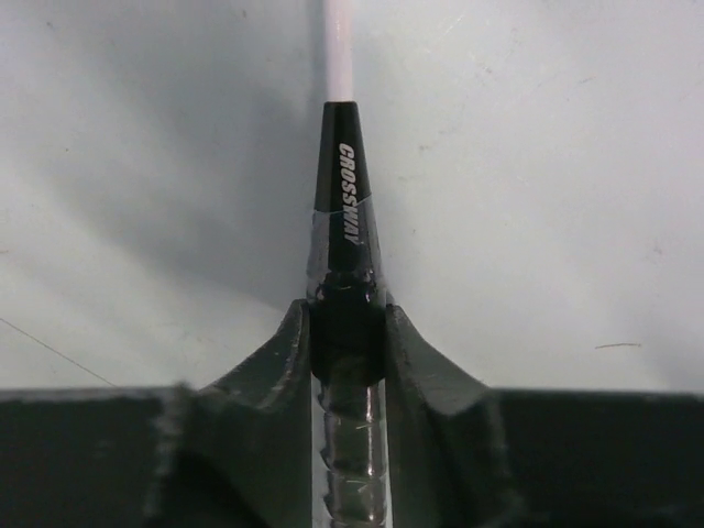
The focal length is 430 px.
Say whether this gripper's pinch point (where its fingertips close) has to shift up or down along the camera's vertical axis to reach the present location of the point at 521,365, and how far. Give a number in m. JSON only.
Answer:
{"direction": "down", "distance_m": 0.019}

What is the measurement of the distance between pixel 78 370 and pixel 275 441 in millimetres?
145

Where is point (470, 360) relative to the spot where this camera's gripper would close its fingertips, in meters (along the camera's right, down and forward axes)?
(0.043, 0.017, 0.008)

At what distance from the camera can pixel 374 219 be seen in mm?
130

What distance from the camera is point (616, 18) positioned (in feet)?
0.375

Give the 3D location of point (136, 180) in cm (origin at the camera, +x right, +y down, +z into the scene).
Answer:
(-7.1, -2.8, 13.8)

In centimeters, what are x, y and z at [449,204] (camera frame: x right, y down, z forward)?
(2.9, -2.0, 13.6)

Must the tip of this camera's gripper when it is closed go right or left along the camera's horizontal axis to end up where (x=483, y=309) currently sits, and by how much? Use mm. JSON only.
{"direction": "right", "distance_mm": 45}

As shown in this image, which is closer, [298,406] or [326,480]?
[298,406]

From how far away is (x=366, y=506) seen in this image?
13.5 cm

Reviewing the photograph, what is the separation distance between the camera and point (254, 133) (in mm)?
131

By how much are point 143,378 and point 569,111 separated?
177 millimetres

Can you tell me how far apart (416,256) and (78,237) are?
116mm

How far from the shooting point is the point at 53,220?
145mm

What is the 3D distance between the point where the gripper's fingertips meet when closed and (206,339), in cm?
5.7

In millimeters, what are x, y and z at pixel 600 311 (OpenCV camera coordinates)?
(84, 16, 148)

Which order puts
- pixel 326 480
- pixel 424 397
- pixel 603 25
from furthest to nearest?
pixel 326 480
pixel 603 25
pixel 424 397

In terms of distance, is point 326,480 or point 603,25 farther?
point 326,480

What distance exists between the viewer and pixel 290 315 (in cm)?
13.1

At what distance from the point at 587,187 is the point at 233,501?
0.128m

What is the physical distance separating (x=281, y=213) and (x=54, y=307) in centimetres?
9.5

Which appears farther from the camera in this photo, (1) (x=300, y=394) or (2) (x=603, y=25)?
(2) (x=603, y=25)

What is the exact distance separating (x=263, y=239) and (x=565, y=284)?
4.04 inches

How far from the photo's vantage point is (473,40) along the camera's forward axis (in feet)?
0.387

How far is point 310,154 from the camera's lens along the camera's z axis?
132 mm

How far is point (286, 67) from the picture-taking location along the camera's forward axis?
0.123m

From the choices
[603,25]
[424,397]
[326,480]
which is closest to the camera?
[424,397]
